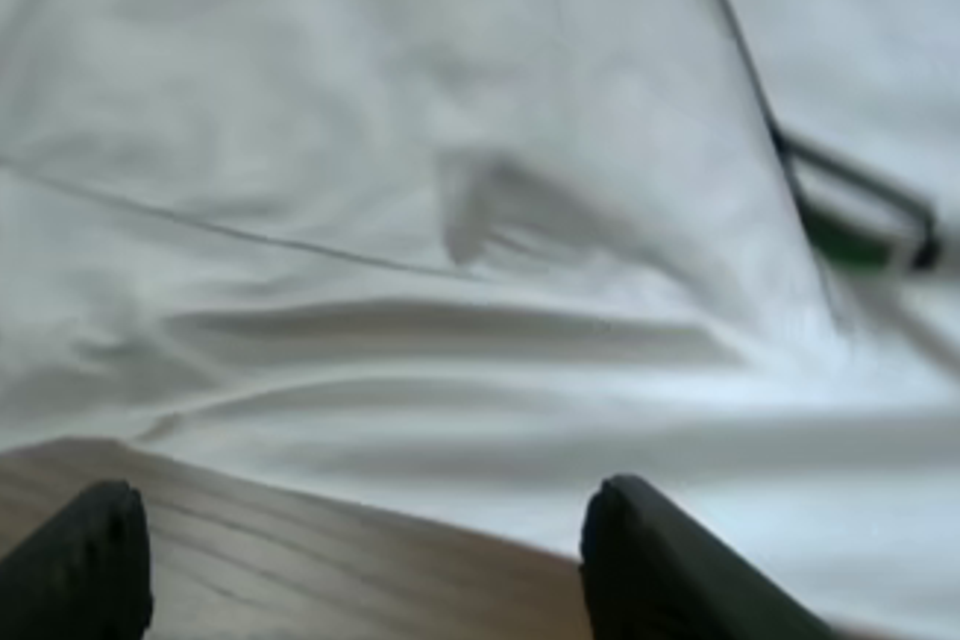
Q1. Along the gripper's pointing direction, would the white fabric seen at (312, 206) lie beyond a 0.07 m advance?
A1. Yes.

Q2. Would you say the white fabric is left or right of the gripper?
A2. left

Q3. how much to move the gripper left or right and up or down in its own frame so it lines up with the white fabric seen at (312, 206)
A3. 0.013 m to the left, then 0.029 m down.

